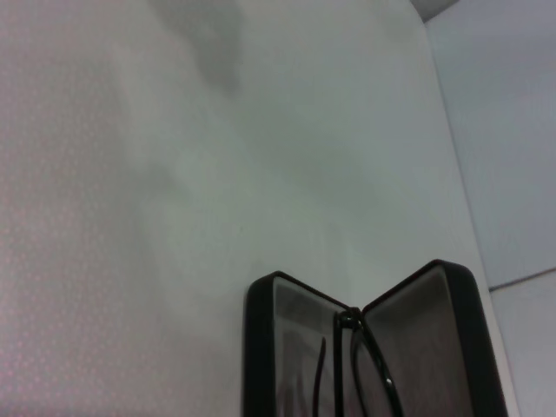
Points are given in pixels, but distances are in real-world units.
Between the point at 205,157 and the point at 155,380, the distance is 9.7 cm.
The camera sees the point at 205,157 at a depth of 22.6 cm.
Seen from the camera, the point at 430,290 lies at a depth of 21.7 cm.
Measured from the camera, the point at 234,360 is 19.7 cm away.
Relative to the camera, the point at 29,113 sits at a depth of 16.3 cm.
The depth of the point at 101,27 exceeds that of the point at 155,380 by 3.6 cm.
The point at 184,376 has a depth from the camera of 17.6 cm.
